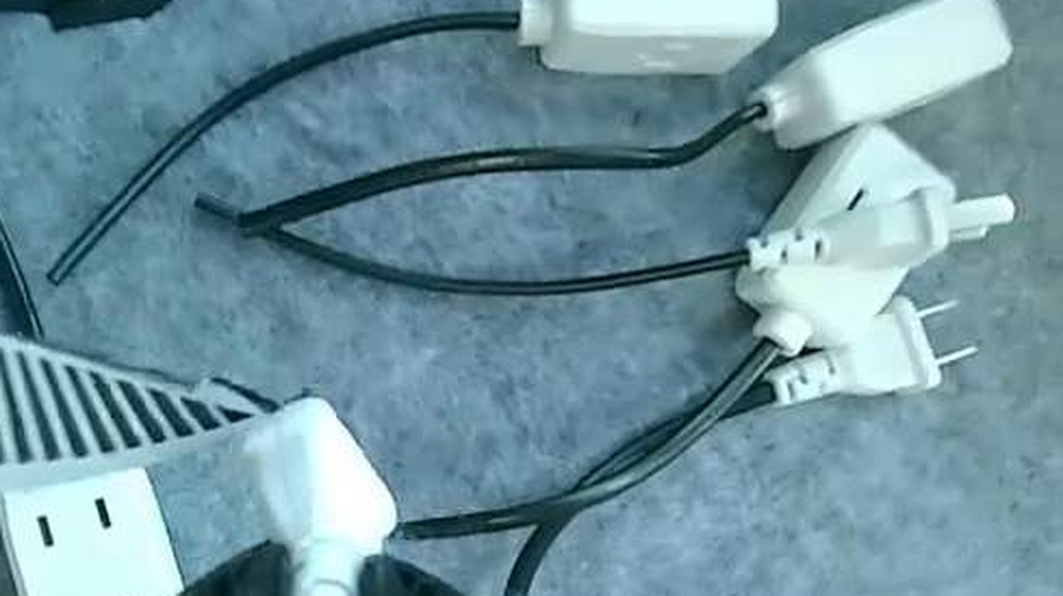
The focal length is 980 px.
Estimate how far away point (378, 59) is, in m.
0.23
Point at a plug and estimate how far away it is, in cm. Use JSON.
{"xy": [317, 482], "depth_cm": 12.8}
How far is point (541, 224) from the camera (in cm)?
23.5
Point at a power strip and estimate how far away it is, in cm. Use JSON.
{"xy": [92, 581], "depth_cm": 19.8}
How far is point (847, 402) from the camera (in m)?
0.25
